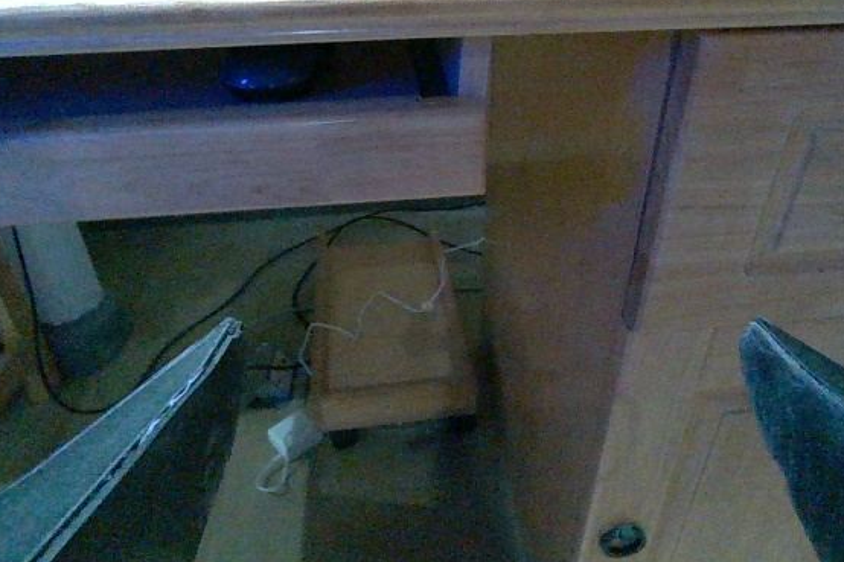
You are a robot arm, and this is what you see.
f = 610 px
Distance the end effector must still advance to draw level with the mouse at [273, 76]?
Approximately 21.1cm
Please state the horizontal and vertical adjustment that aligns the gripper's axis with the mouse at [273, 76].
Left: 9.0cm, down: 2.3cm
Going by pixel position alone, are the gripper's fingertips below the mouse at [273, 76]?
Yes
